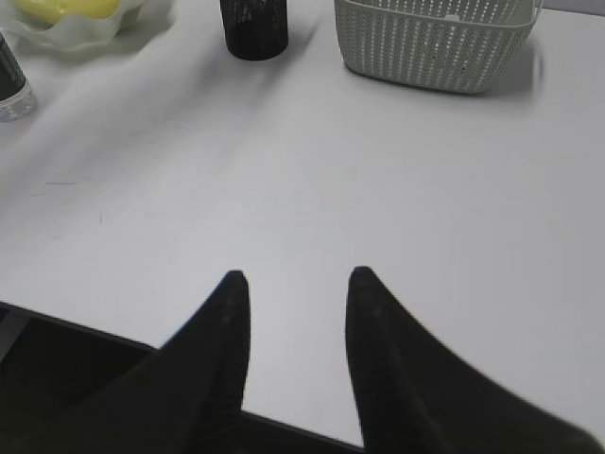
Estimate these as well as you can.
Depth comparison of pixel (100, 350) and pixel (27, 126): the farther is pixel (27, 126).
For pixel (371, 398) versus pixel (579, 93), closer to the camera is pixel (371, 398).
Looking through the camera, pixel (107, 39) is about twenty-two inches away.
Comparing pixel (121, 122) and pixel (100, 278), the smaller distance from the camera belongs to pixel (100, 278).
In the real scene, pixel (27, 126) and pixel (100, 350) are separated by ten inches, point to point.
